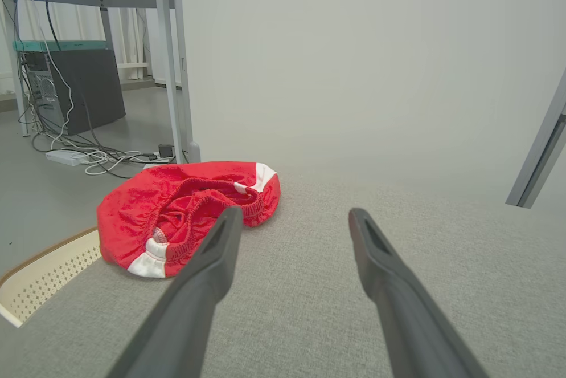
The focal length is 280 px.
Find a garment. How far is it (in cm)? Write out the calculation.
Position in the image: (177, 214)
Edges: (102, 256), (259, 163)
Size in pixels = √((259 − 102)² + (256 − 163)²) = 182 px
Physical size ≈ 23.2 cm
Distance = focal length × physical size ÷ size in pixels = 280 × 23.2 ÷ 182 = 35.7 cm
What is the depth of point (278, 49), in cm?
75.8
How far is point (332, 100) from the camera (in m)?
0.771
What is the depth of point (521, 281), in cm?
28.1
